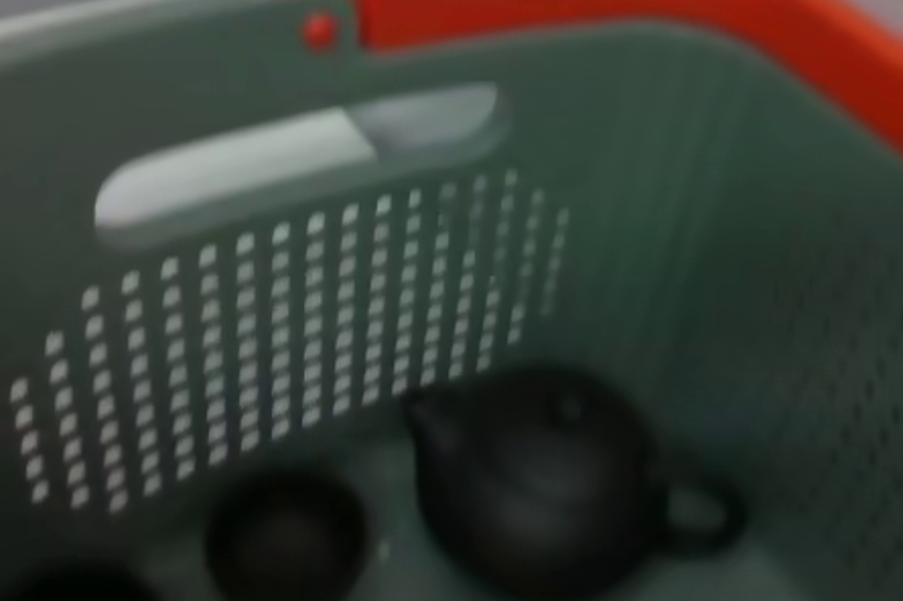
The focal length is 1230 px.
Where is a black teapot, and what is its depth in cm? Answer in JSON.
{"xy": [542, 486], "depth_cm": 37.9}
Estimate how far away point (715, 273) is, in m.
0.41
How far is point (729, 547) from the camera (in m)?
0.42
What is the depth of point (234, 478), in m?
0.39
